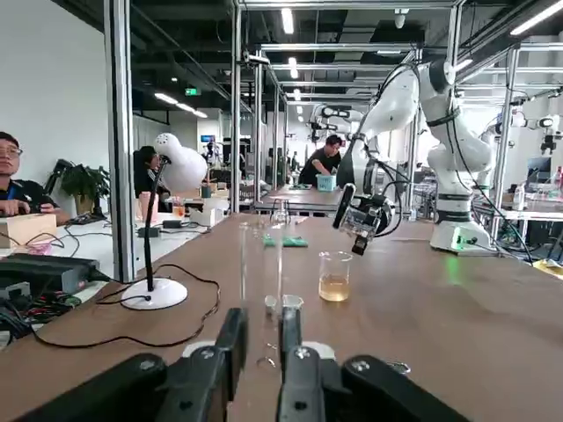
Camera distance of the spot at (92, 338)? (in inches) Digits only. 22.7
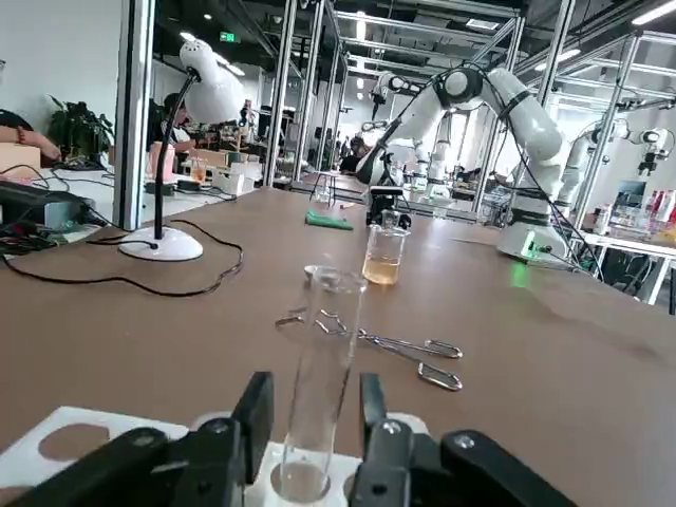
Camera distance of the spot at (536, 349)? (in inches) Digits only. 22.9
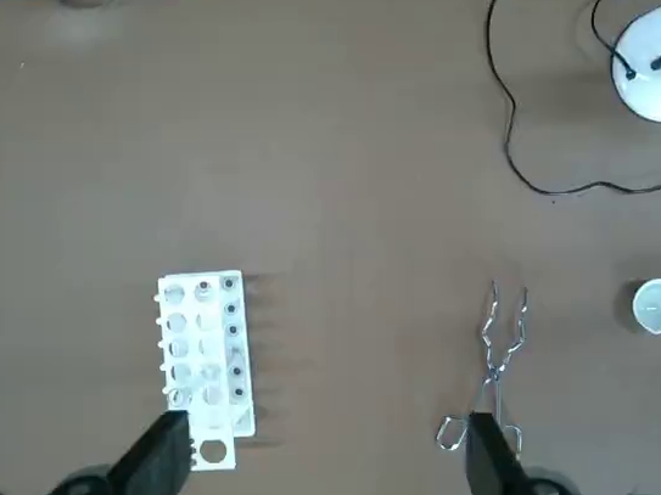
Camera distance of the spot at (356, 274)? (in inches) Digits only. 24.1
